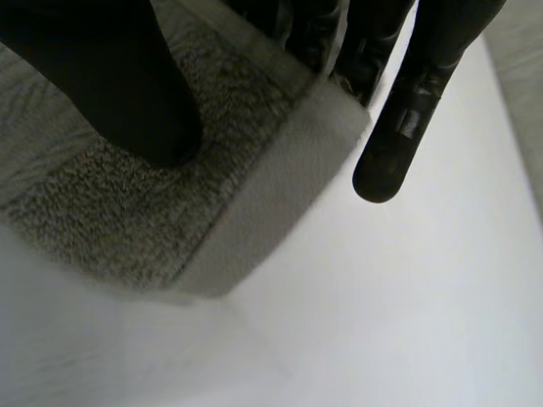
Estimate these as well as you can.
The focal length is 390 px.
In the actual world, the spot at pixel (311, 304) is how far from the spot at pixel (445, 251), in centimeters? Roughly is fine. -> 16 centimeters
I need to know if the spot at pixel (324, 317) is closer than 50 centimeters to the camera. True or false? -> true
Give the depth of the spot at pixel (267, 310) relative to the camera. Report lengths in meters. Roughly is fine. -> 0.18 meters
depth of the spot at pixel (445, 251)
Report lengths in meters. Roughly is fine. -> 0.30 meters
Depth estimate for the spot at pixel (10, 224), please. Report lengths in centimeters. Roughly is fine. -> 12 centimeters
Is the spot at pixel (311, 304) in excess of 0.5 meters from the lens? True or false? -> false
